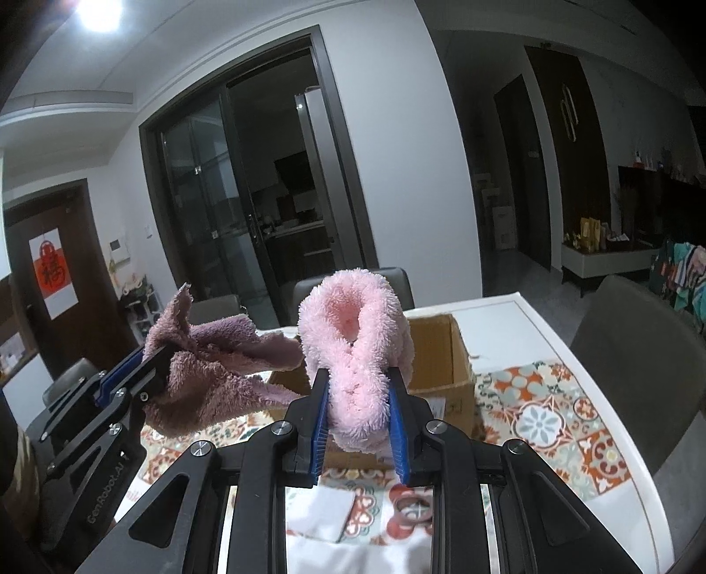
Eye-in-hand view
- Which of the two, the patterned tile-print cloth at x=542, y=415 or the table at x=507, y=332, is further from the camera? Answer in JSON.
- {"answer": "table"}
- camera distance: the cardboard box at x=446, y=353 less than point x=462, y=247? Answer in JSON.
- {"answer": true}
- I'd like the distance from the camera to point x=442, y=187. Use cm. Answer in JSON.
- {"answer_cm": 129.2}
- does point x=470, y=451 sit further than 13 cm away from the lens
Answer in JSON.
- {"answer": false}
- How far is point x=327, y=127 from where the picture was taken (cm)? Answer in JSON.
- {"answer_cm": 135.6}
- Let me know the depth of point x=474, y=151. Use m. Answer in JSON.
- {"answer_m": 2.996}
